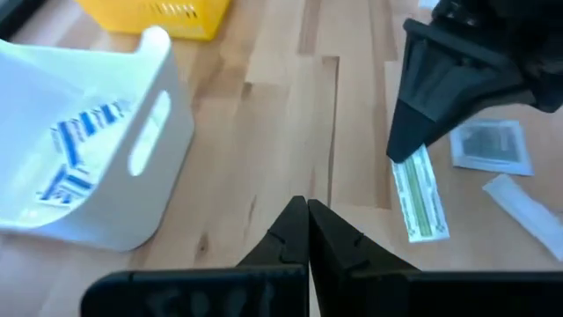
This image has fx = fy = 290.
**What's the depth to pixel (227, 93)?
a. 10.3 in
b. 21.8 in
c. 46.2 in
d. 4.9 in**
a

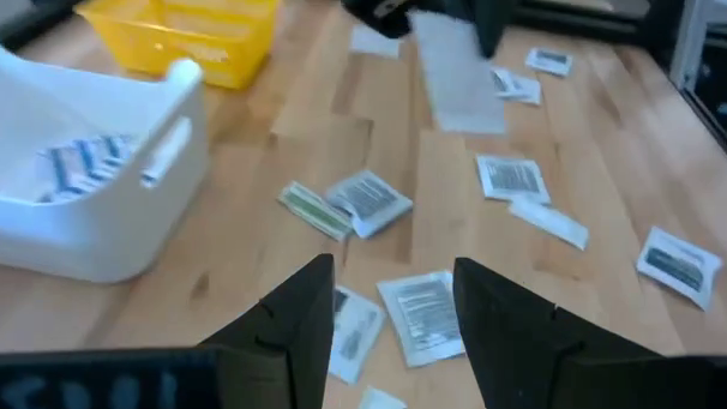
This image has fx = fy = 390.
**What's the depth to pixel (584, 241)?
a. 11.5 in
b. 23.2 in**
a

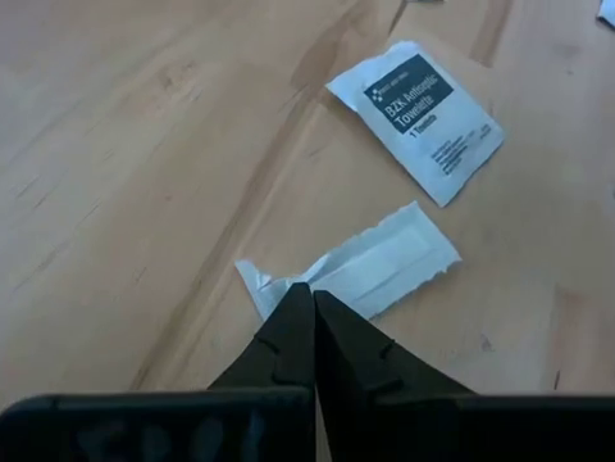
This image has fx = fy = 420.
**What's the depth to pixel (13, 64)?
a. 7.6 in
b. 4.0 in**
b

